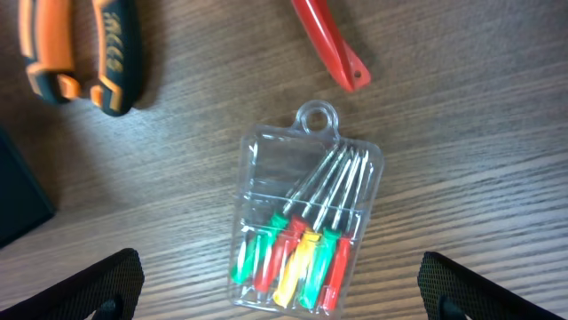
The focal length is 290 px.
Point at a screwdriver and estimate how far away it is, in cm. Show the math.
Location: (288, 238)
Edge pixels: (256, 289), (346, 149)
Size in pixels = √((346 - 256)² + (289 - 149)²) = 166 px
Actual size ≈ 9.7 cm
Distance from the camera = focal length · actual size / size in pixels = 290 · 9.7 / 166 = 16.9 cm
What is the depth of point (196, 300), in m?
0.20
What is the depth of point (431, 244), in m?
0.17
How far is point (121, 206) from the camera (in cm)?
18.6
